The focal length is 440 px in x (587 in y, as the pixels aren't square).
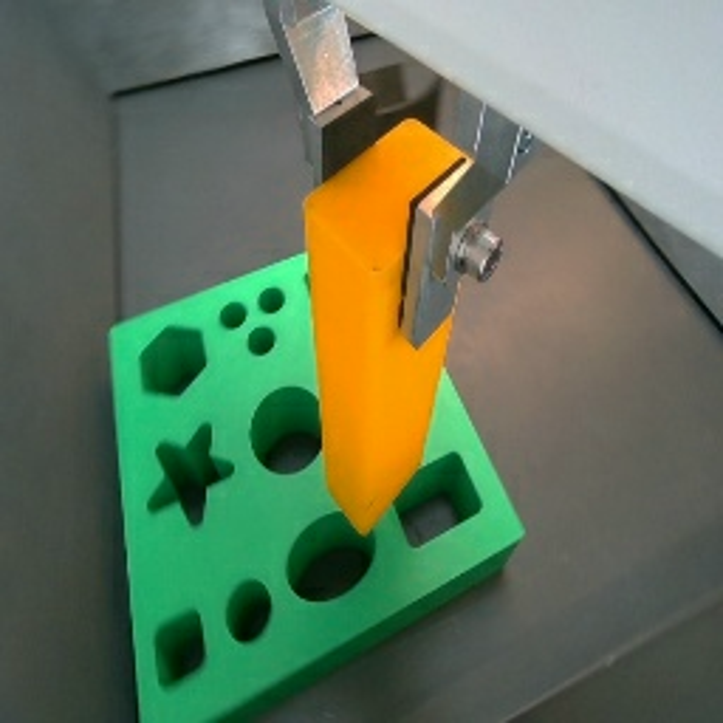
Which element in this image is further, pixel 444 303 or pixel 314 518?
pixel 314 518

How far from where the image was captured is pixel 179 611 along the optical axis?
0.832 ft

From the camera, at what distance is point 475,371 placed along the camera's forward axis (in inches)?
15.23

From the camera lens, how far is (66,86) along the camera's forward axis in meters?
0.517

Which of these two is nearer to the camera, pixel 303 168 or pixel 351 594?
pixel 351 594

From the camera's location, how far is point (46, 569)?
0.270m

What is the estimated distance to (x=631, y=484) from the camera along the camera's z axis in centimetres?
33.8

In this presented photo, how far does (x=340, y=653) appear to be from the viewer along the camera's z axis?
260 millimetres

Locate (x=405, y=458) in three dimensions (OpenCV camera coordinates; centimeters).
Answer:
(2.6, 3.6, 22.4)

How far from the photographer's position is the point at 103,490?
12.69 inches

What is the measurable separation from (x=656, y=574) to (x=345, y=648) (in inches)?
8.84

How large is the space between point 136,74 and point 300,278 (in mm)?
411

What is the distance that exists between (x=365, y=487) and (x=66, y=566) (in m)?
0.210

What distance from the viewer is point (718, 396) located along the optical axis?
0.373m

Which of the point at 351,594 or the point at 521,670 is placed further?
the point at 521,670

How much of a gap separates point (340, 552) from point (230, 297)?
0.569 ft

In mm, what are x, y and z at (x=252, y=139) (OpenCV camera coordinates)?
(-124, -208, 543)

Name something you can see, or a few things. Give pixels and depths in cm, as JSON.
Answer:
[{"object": "green board", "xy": [170, 580], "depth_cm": 26.2}]
